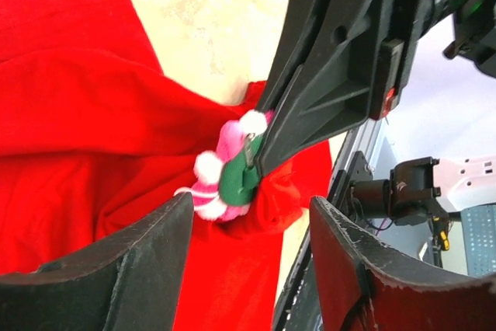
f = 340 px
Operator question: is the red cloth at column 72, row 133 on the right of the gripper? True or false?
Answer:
False.
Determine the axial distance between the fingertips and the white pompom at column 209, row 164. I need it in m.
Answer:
0.021 m.
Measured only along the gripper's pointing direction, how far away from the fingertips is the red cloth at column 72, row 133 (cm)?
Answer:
6.9 cm.
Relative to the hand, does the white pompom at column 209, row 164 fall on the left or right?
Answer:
Left.
